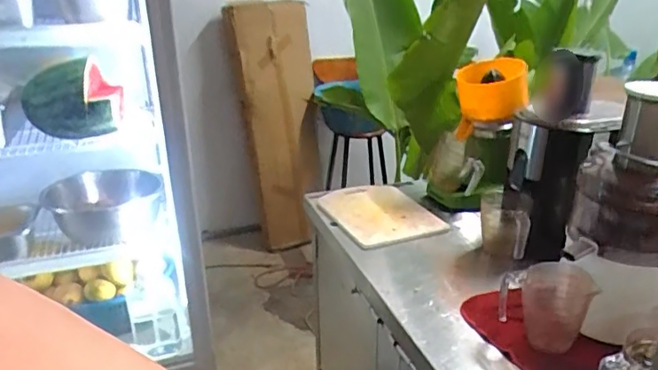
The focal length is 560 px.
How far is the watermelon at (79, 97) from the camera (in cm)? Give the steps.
Edge pixels: (20, 97), (124, 98)
True span ≈ 22.3 cm
Span in the image = √((124 - 20)² + (98 - 97)²) = 104 px
Distance from the camera = focal length × true span / span in the image = 560 × 22.3 / 104 = 120.1 cm
